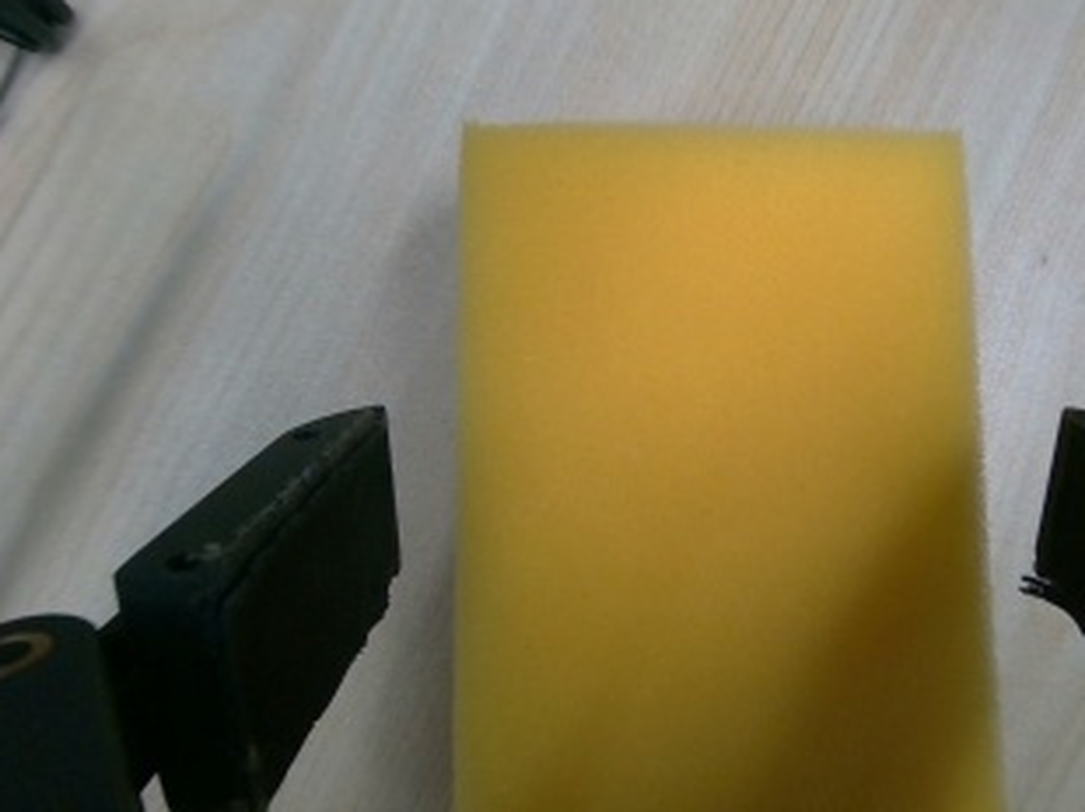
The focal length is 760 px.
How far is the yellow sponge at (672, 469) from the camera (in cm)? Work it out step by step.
Physical span: about 6.7 cm
Edges: (463, 469), (978, 469)
Apparent span = 978 - 463 = 515 px
Depth = focal length * physical span / apparent span = 760 * 6.7 / 515 = 9.9 cm
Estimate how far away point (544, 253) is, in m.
0.097
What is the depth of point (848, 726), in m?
0.095
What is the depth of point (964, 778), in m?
0.096
